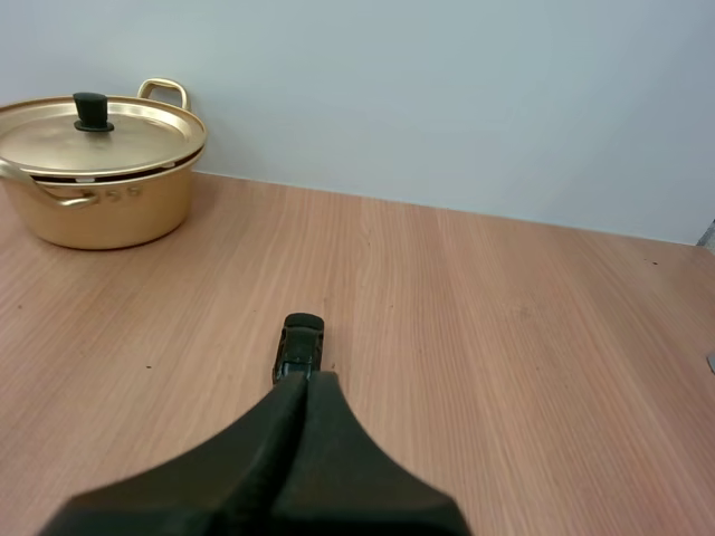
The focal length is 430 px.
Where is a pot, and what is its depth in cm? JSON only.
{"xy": [95, 166], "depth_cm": 29.7}
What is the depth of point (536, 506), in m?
0.227
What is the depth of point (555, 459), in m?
0.252
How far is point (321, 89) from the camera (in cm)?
42.2
